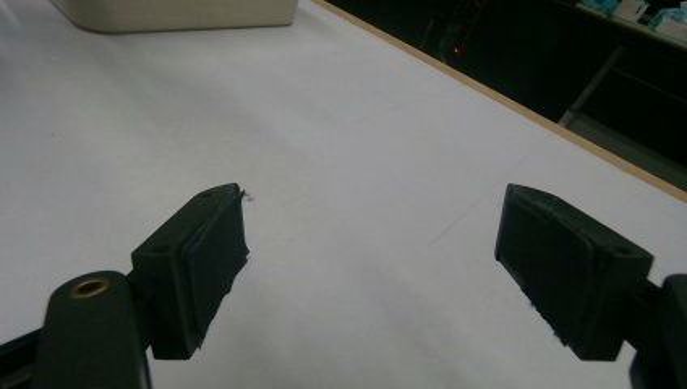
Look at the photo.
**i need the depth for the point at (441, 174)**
The depth is 0.274 m.

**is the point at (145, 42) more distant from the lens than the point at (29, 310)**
yes

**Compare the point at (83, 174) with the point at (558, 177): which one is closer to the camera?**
The point at (83, 174) is closer.

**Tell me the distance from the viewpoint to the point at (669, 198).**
That's 0.344 m.

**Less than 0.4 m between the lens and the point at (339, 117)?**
yes

